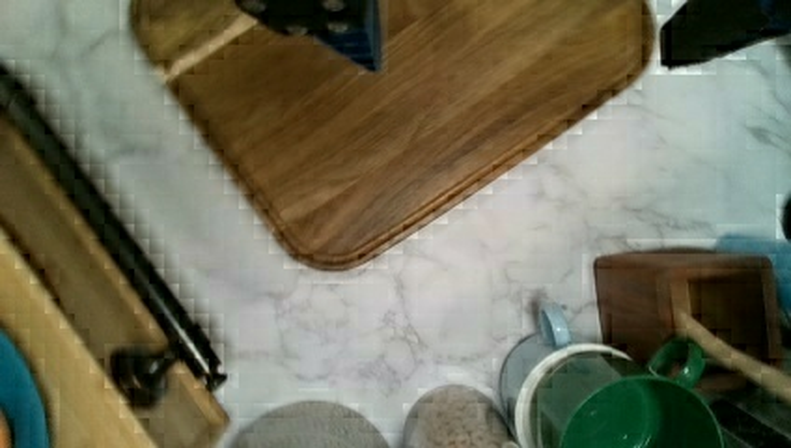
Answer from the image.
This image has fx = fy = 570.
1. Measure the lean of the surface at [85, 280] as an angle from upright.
Approx. 1°.
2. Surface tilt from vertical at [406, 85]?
Approx. 89°.
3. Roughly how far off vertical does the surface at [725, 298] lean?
Approx. 8°.
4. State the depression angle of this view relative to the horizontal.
Approx. 86°.
